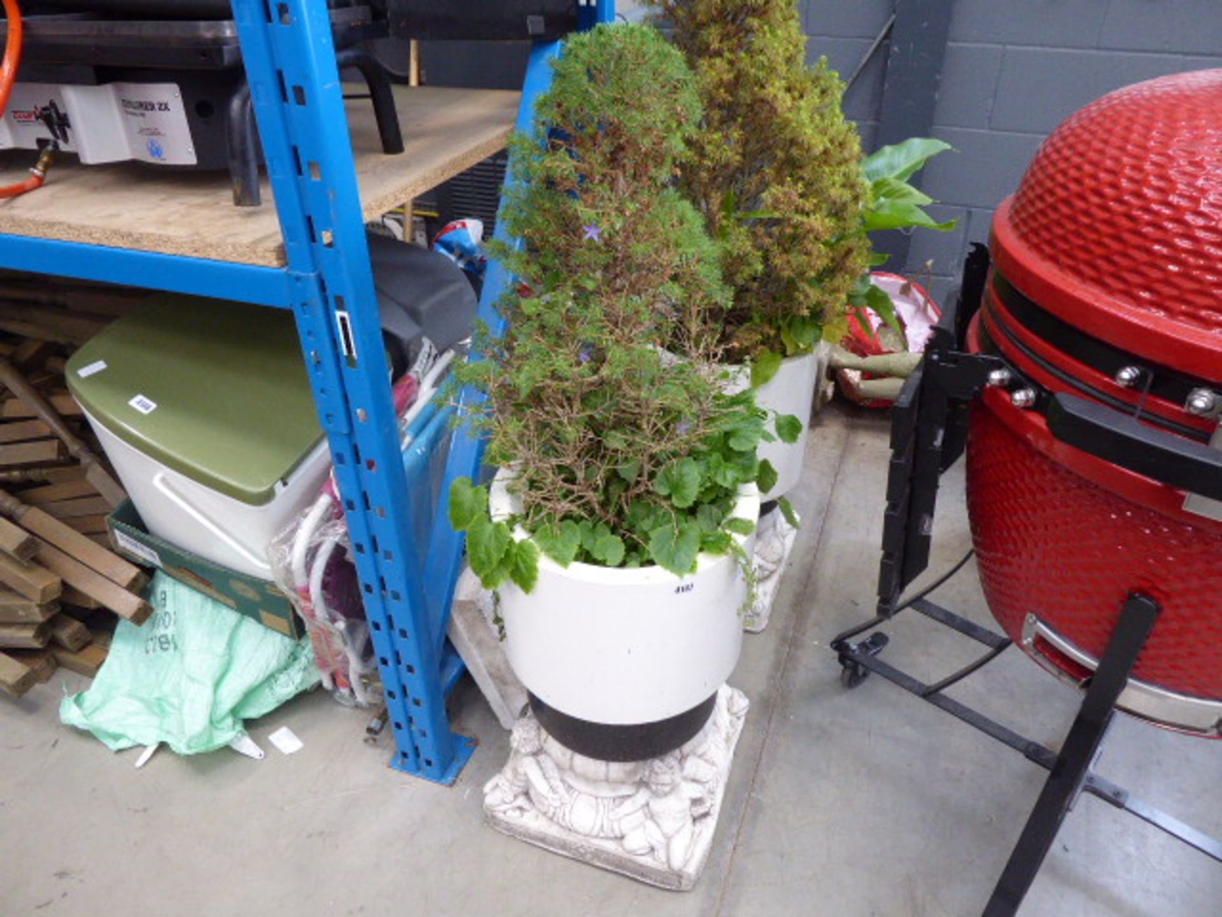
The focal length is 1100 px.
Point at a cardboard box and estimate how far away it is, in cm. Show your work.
Pixel: (204, 574)
Opposite edges: (107, 519), (305, 627)
Apparent span = √((305 - 107)² + (627 - 519)²) = 226 px
Physical span ≈ 39.8 cm
Depth = focal length · physical span / apparent span = 1100 · 39.8 / 226 = 193.7 cm
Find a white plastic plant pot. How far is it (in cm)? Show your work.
Pixel: (625, 643)
Opposite edges: (507, 656), (742, 631)
Apparent span = √((742 - 507)² + (656 - 631)²) = 236 px
Physical span ≈ 34.1 cm
Depth = focal length · physical span / apparent span = 1100 · 34.1 / 236 = 158.9 cm
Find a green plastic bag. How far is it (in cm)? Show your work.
Pixel: (189, 676)
Opposite edges: (60, 705), (312, 647)
Apparent span = √((312 - 60)² + (705 - 647)²) = 259 px
Physical span ≈ 47.6 cm
Depth = focal length · physical span / apparent span = 1100 · 47.6 / 259 = 202.2 cm
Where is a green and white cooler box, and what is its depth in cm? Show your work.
Pixel: (207, 423)
Opposite edges: (140, 308), (270, 577)
Apparent span = √((270 - 140)² + (577 - 308)²) = 299 px
Physical span ≈ 50.2 cm
Depth = focal length · physical span / apparent span = 1100 · 50.2 / 299 = 184.7 cm
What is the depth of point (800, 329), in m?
2.05
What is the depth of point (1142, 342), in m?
1.21
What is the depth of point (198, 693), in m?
1.99
